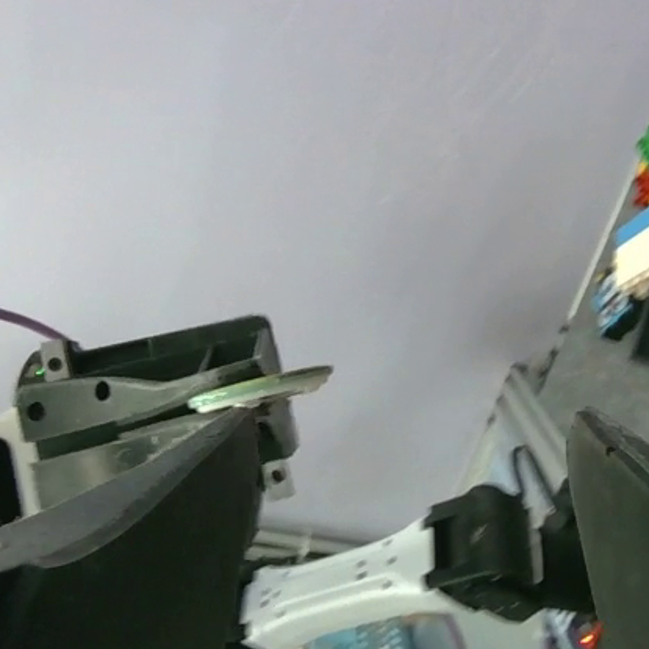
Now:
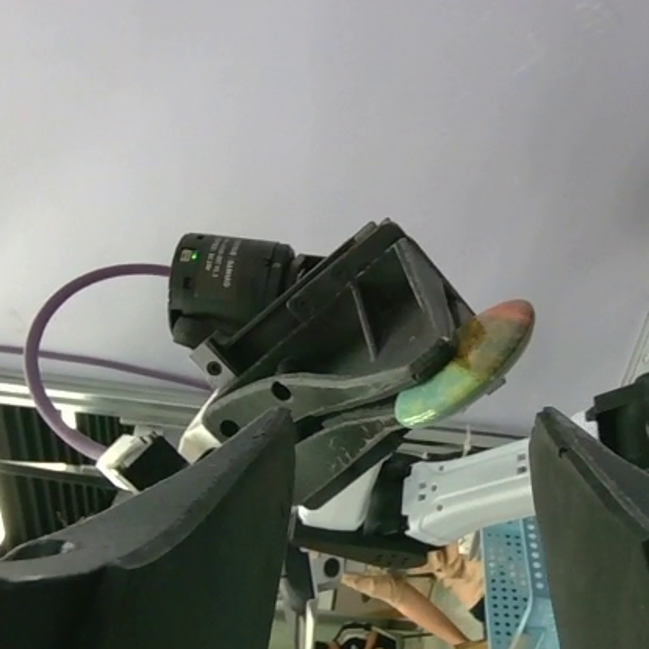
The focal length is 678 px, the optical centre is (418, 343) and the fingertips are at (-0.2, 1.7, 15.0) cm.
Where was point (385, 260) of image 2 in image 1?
[245, 340]
